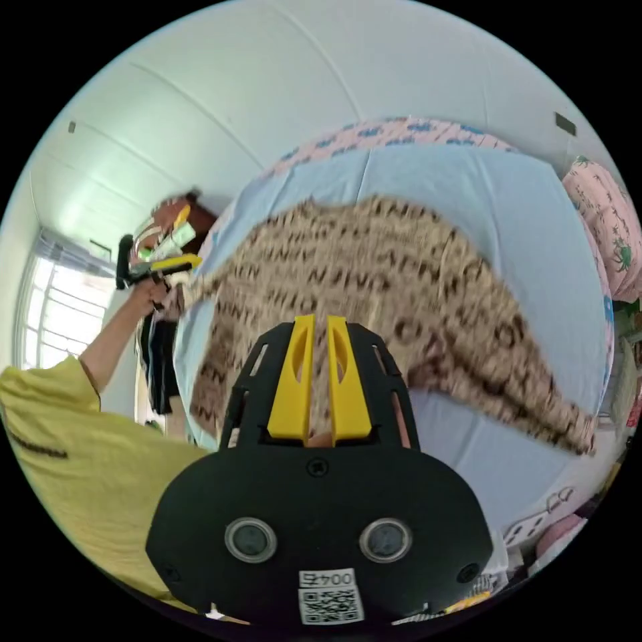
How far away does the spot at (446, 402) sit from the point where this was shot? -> 8.7 inches
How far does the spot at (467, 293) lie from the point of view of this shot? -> 8.9 inches
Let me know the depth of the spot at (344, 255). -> 14.2 inches
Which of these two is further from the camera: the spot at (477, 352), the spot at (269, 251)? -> the spot at (269, 251)
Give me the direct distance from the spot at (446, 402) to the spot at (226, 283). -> 23.0 inches
